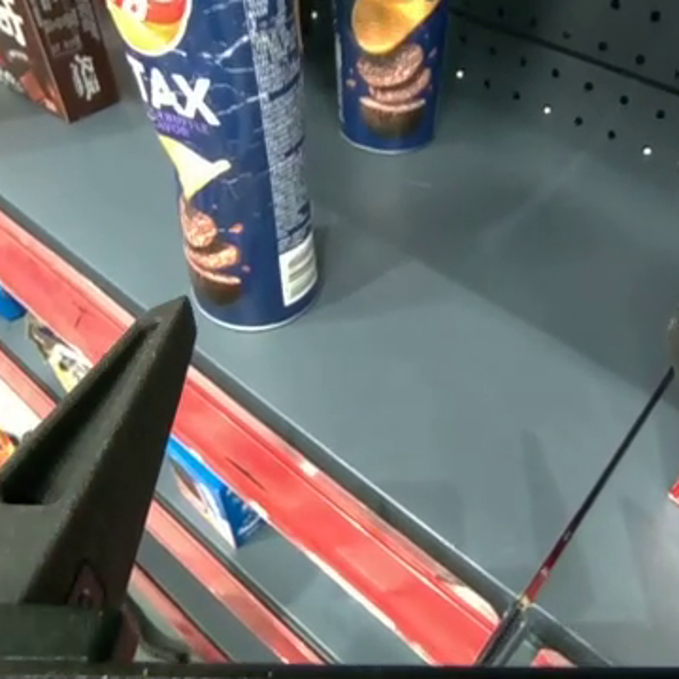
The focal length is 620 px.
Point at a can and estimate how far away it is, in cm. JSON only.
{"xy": [387, 29], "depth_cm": 35.8}
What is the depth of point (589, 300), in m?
0.33
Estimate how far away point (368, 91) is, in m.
0.39
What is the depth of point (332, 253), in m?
0.35
